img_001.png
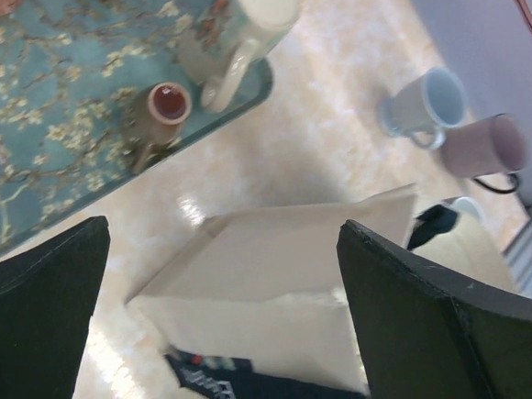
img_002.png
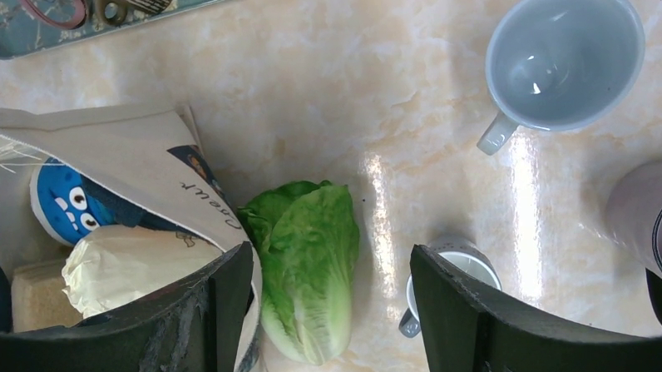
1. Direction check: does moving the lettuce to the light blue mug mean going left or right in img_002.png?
right
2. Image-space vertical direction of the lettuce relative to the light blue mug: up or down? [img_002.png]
down
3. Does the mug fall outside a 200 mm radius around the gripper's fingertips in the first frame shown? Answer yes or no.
yes
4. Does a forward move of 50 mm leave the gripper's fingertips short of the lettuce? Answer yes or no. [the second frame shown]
yes
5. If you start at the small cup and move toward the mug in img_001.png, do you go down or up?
up
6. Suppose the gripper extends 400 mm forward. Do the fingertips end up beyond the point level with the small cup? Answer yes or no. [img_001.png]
yes
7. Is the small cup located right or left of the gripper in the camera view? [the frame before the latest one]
left
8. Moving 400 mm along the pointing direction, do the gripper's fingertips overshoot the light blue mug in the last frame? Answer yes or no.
yes
